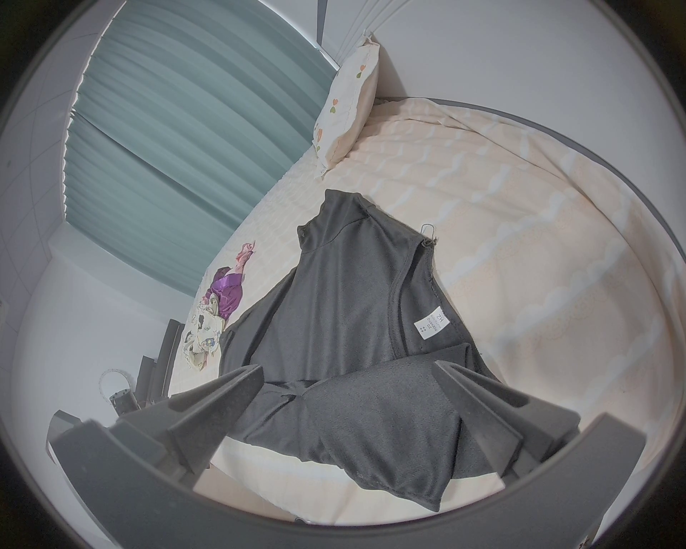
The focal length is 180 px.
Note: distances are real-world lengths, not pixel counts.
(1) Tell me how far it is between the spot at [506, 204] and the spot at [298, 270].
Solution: about 33.3 cm
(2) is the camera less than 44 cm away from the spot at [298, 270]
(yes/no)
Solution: yes
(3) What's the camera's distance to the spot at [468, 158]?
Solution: about 20.8 cm
